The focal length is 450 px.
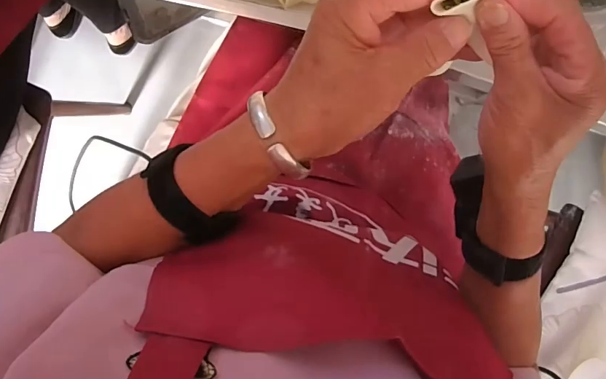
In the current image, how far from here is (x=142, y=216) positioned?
0.822 feet

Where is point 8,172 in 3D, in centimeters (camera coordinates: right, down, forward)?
(-44.7, -0.5, 57.7)

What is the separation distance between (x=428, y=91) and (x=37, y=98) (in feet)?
1.83

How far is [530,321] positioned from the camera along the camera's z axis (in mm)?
288

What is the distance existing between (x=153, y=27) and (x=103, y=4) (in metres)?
0.13

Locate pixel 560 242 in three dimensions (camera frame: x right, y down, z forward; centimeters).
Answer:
(40.9, 10.2, 63.4)

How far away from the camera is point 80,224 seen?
0.27 meters

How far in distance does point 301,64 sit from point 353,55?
1.03 inches

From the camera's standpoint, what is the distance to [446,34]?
0.20 m

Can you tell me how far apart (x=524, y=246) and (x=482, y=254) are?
0.106 feet

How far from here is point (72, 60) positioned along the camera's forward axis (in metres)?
0.97

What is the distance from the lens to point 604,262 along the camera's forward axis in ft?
1.91

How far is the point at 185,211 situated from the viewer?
0.26 m

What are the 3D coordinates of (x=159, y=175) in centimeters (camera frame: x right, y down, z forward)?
(-8.4, -0.6, 25.2)

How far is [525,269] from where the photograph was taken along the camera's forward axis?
26.6 cm

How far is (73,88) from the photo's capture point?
38.99 inches
